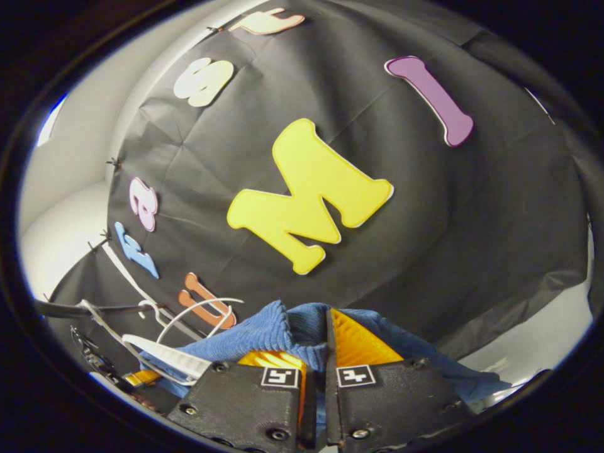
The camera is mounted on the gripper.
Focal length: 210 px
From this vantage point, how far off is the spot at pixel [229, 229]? The spot at pixel [229, 229] sits about 51.9 cm away.
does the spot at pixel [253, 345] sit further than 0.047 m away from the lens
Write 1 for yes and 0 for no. 1
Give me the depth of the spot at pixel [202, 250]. I'd estimate 58.4 cm.
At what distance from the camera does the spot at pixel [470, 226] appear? I'd estimate 40.5 cm.
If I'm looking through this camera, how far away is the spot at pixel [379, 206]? Approximately 41.4 cm.
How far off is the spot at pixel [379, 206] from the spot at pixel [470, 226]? 28.7 cm
